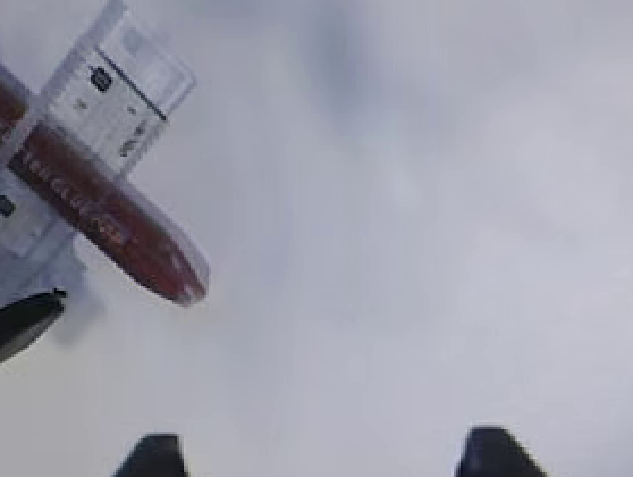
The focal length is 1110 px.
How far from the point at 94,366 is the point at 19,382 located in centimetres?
2.7

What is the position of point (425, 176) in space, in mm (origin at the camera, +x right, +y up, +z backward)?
(26, 15, -268)

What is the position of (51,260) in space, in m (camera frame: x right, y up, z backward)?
(-0.073, -0.006, -0.305)

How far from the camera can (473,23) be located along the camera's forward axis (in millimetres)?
253

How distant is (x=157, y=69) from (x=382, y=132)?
0.06 m

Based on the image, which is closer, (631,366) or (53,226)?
(631,366)

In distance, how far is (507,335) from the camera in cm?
27.2

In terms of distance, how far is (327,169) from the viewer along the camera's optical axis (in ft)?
0.90

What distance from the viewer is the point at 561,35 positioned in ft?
0.81

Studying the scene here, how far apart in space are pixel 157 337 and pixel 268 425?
39 mm

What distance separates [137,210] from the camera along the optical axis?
0.29 meters

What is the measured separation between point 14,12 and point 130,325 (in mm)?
89

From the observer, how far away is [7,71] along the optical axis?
0.976 feet

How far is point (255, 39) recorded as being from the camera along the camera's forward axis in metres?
0.27

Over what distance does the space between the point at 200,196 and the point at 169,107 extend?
0.079ft

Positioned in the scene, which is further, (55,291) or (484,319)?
(55,291)

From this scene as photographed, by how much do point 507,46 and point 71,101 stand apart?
10.8cm

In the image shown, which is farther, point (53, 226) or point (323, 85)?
point (53, 226)

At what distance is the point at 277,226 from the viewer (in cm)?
28.5

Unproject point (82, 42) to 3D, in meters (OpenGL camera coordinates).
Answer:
(-0.060, 0.051, -0.288)

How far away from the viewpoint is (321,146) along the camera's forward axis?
27.4 centimetres
